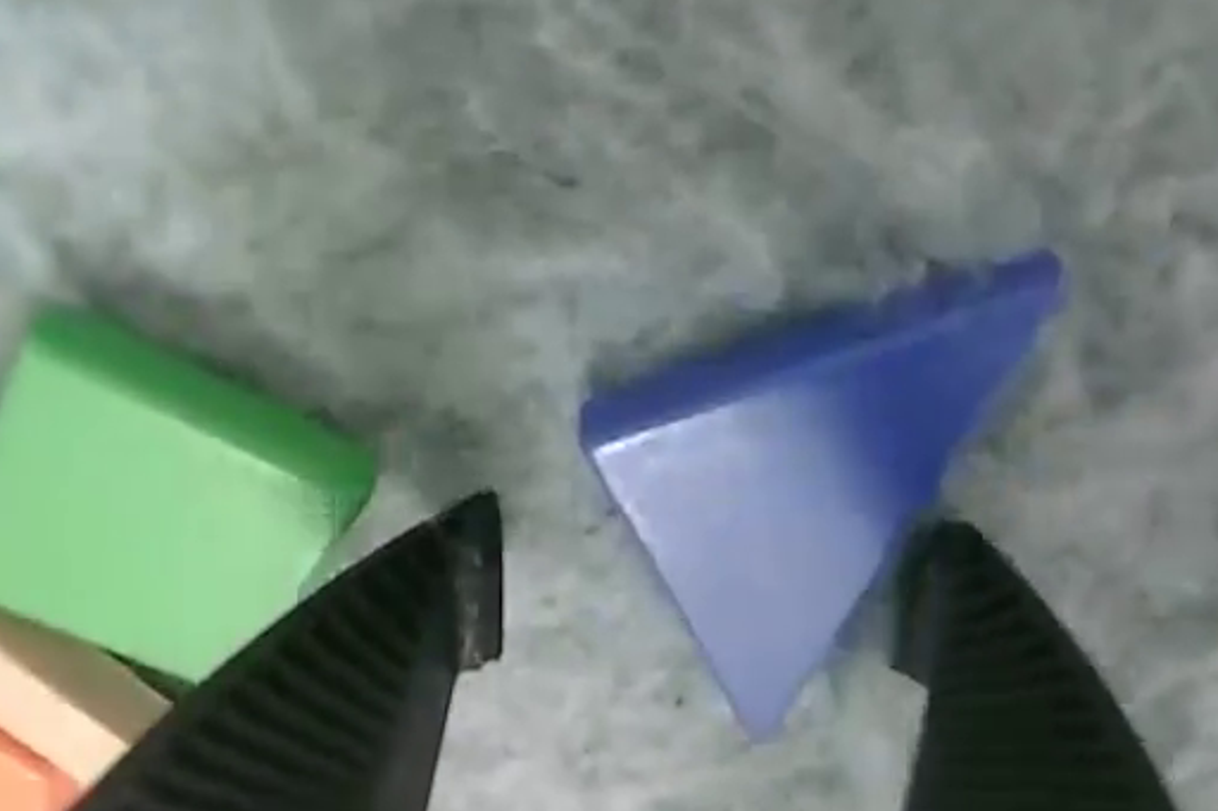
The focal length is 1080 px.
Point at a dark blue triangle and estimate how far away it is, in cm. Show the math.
Pixel: (817, 445)
Opposite edges: (661, 575), (1015, 370)
Span in pixels = √((1015 - 661)² + (575 - 370)²) = 409 px
Actual span ≈ 4.2 cm
Depth = focal length × actual span / span in pixels = 1080 × 4.2 / 409 = 11.1 cm
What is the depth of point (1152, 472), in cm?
11.5
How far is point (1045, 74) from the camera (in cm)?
9.3
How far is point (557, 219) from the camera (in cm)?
10.2
